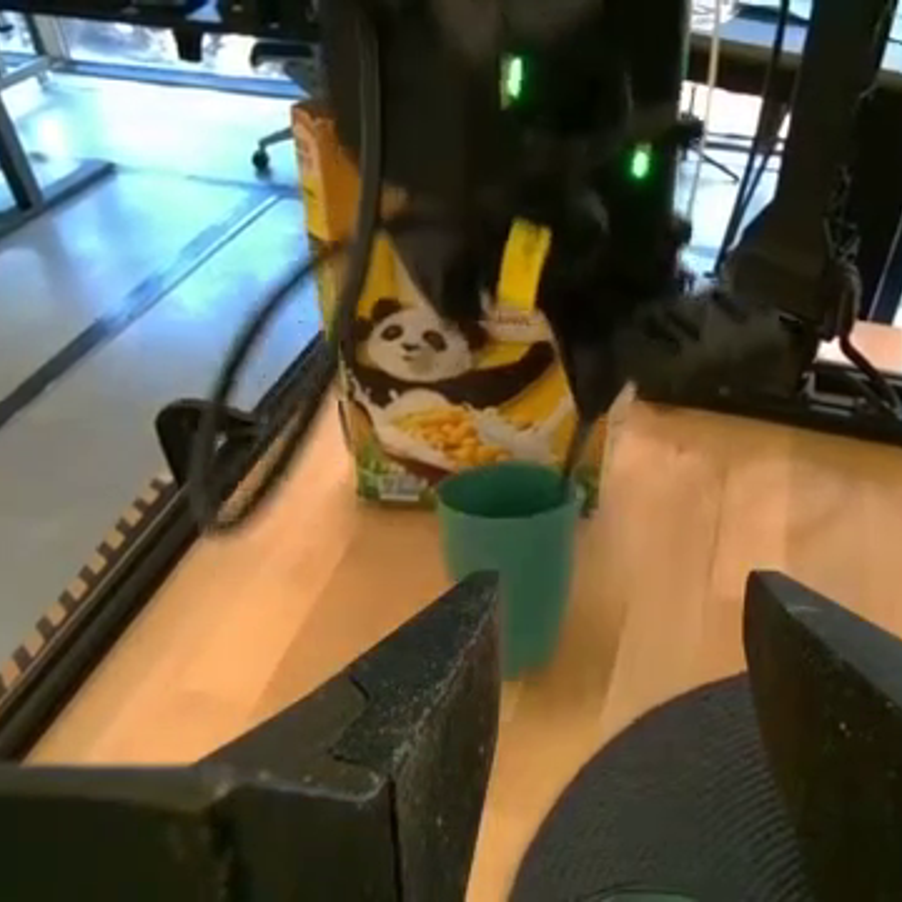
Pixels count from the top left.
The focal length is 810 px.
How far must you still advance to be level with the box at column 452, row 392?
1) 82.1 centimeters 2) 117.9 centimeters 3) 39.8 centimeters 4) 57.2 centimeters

3)

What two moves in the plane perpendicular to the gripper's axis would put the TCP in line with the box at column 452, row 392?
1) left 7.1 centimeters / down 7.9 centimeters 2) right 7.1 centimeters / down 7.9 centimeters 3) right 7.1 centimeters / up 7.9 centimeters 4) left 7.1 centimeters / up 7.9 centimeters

1)

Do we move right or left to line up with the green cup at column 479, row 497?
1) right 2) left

2)

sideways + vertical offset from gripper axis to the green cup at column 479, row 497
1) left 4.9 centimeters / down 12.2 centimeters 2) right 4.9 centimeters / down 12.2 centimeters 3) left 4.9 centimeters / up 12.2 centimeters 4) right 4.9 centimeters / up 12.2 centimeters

1)

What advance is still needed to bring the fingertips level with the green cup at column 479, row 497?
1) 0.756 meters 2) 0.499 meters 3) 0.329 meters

3)

